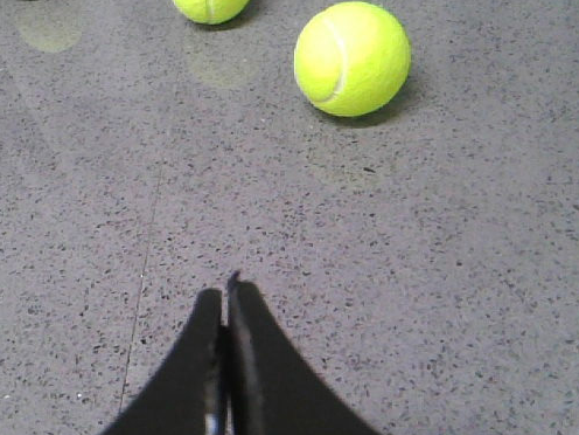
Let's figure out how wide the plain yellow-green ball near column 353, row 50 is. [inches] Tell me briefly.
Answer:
The width across the plain yellow-green ball near column 353, row 50 works out to 2.6in.
